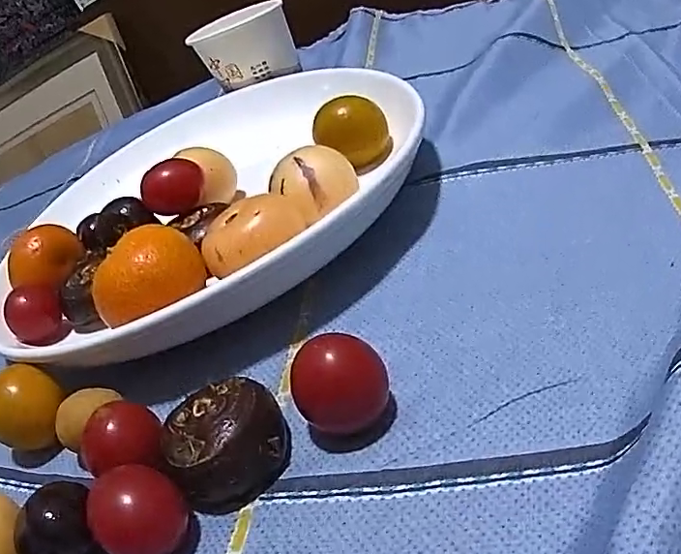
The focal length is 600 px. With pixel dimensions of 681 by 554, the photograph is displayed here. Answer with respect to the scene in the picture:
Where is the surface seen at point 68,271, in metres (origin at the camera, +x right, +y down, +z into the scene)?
(-0.138, -0.008, 0.286)

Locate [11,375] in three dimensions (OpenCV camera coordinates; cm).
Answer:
(-13.3, 3.4, 21.3)

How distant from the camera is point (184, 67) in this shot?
126.0cm

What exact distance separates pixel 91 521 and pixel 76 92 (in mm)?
1325

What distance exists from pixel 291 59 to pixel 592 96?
203mm

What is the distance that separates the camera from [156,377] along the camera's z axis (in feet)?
0.767

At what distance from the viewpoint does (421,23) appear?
50.4 centimetres

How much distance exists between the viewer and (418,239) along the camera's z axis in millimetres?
249

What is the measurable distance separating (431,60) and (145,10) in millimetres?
1011

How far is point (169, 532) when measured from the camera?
0.496 feet

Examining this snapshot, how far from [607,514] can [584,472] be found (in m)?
0.020

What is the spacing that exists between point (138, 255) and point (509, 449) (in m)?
0.148

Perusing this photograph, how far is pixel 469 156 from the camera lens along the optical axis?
290 mm

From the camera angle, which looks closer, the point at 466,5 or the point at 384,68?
the point at 384,68

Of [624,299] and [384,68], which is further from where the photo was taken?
[384,68]

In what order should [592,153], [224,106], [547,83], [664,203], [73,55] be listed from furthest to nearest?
[73,55], [224,106], [547,83], [592,153], [664,203]

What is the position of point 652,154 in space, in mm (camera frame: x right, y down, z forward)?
(146, -66, 251)

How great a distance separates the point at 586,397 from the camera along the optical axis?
0.531 feet

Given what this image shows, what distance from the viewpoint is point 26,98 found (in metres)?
1.271

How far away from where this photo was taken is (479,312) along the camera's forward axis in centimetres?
20.4

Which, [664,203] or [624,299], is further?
[664,203]

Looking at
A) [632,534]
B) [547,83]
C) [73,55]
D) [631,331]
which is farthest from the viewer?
[73,55]

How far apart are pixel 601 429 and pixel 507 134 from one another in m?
0.187
